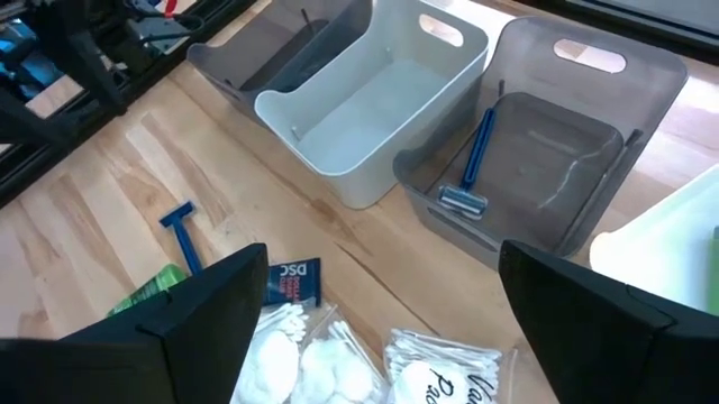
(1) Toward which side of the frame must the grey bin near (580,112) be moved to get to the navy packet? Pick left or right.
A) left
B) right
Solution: A
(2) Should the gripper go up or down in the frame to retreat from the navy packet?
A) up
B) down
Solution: A
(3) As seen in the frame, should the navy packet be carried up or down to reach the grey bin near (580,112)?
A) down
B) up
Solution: B
